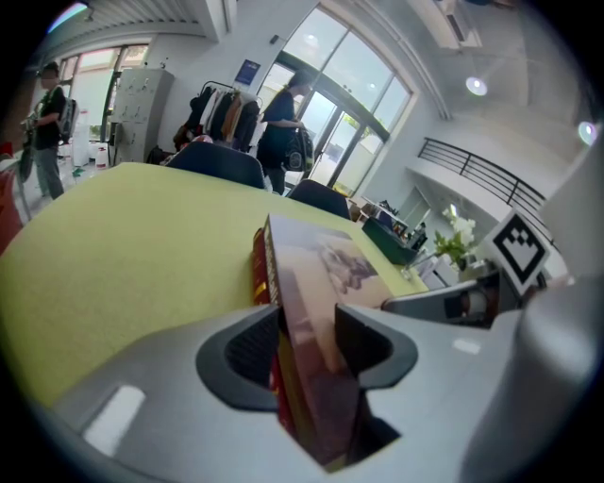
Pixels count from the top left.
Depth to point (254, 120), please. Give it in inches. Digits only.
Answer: 71.4
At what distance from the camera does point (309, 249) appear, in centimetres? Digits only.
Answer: 17.7
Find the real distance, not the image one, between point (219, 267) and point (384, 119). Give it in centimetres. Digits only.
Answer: 491.9
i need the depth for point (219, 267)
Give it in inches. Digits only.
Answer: 7.1
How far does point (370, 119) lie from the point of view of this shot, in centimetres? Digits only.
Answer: 281.8
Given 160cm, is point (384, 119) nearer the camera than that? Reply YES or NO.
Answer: NO.
